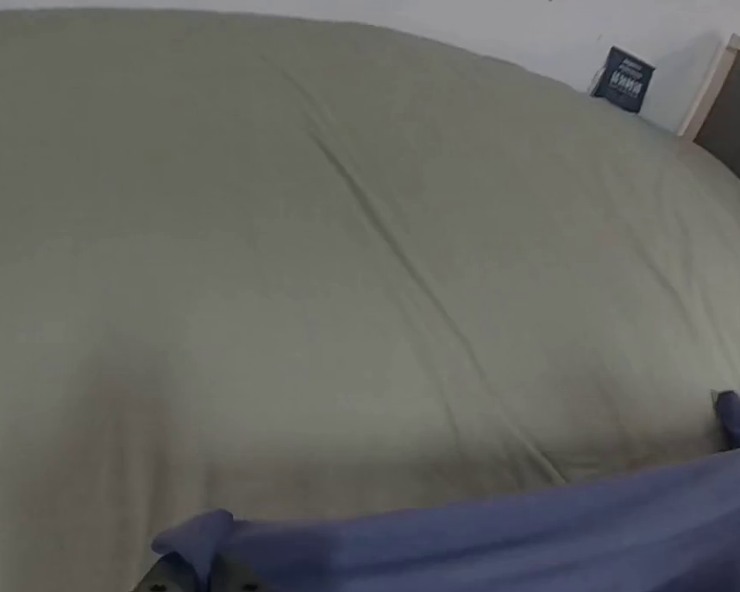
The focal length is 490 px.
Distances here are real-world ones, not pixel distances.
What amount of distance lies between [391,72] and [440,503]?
1.971ft

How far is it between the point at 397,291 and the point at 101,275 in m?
0.20

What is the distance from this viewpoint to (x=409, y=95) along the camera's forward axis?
61.5cm

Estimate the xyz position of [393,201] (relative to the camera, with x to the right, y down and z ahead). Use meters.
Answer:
(0.022, -0.079, 0.417)

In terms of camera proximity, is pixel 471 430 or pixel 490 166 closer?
pixel 471 430

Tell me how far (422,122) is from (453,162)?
0.09 metres

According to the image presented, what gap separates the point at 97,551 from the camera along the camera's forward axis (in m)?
0.17

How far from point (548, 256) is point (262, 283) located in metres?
0.27

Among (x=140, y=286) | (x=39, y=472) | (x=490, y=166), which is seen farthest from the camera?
(x=490, y=166)

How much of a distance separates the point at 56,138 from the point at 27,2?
2.067 ft

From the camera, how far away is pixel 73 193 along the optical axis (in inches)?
12.21

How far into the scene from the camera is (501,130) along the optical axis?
628 mm

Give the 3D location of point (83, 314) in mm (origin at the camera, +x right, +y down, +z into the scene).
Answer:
(-162, 9, 246)

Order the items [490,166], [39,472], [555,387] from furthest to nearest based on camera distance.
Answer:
[490,166] → [555,387] → [39,472]

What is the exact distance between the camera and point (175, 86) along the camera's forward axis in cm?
46.8

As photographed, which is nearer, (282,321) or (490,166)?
(282,321)

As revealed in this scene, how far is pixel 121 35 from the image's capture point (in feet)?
1.84

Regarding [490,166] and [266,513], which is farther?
[490,166]

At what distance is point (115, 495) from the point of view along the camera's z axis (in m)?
0.19

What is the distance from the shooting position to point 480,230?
1.409ft

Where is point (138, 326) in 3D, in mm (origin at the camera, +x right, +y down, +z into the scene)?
(-129, 16, 254)

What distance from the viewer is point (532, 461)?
28.7 cm
